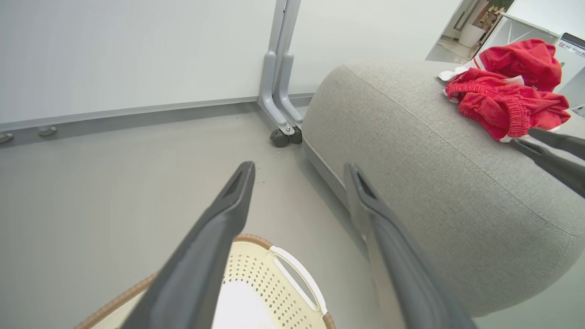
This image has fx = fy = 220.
The distance between the lens and the caster seen at 283,133 is 70.9 cm.
The distance between the lens and the point at 380,81 is 45.8 cm.
The distance between the lens and the point at 236,40 is 61.7 cm.
The distance between the lens and the point at 504,99 is 32.3 cm.
The distance between the lens and the point at 67,67 is 45.2 cm.
